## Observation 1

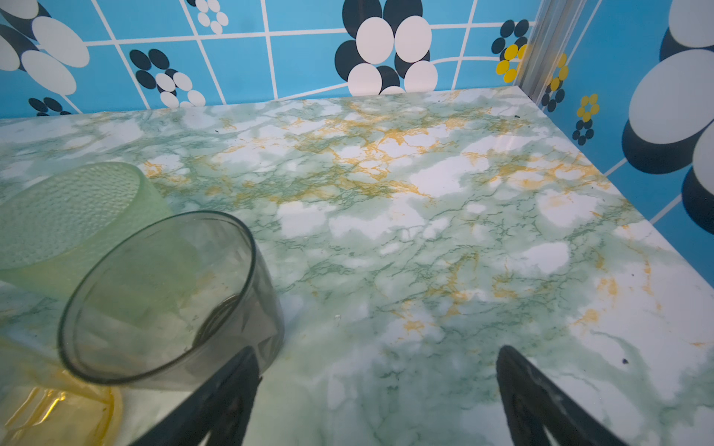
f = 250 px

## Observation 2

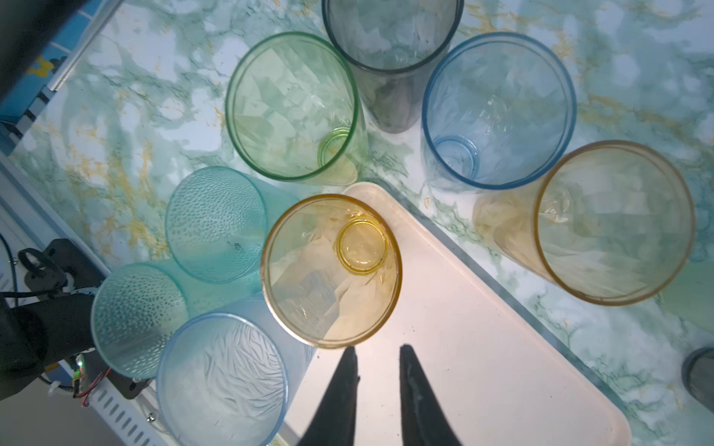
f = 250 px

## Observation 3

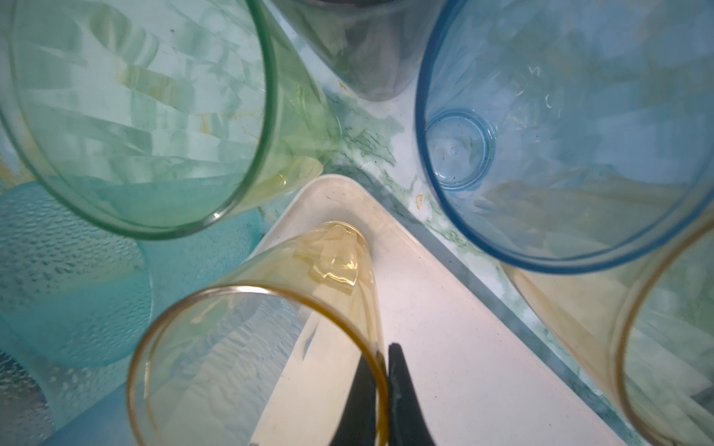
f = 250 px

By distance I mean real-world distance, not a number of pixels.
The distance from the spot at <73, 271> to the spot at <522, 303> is 12.2 inches.
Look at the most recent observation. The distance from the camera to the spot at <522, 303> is 8.7 inches.
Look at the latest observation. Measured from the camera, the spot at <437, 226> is 8.5 inches away.
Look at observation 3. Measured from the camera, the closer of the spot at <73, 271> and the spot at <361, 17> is the spot at <361, 17>.
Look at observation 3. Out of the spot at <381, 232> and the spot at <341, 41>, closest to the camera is the spot at <341, 41>.
